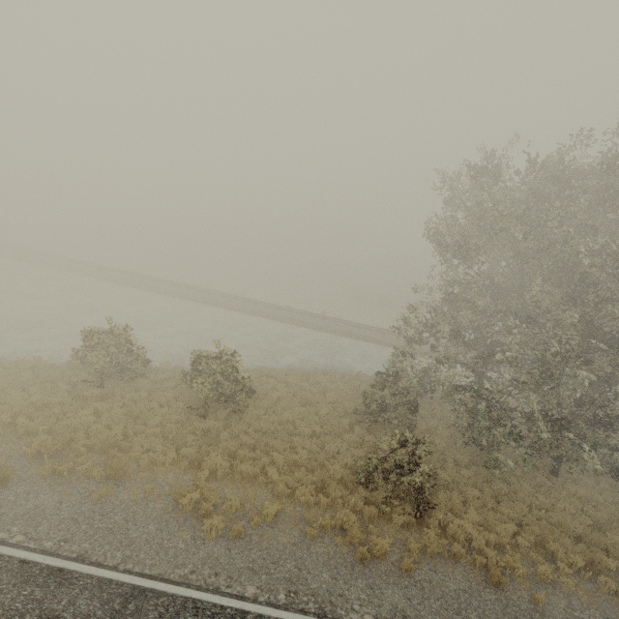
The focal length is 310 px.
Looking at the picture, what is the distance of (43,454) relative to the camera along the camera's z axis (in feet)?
33.3

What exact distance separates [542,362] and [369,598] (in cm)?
1041

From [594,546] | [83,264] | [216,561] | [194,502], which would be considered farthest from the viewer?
[83,264]

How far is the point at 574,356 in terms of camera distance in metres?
10.8

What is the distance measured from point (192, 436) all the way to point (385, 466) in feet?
25.1

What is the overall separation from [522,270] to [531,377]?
566 cm

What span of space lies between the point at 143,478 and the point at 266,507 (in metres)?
4.18

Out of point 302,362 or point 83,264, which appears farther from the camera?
point 83,264

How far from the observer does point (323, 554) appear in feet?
29.5

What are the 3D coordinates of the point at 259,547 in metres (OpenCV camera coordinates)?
(-1.41, 6.76, 8.77)

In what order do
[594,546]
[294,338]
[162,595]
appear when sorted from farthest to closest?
[294,338], [594,546], [162,595]

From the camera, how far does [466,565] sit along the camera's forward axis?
963cm

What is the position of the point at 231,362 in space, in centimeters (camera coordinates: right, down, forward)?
(-342, 231, 1359)

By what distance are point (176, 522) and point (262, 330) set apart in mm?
22220

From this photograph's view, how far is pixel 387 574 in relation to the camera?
882 cm

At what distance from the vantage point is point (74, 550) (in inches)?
302

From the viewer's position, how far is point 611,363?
11.2 m

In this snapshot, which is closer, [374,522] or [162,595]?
[162,595]

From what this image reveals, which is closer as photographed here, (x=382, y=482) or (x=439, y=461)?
(x=382, y=482)

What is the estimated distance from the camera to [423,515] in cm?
1077
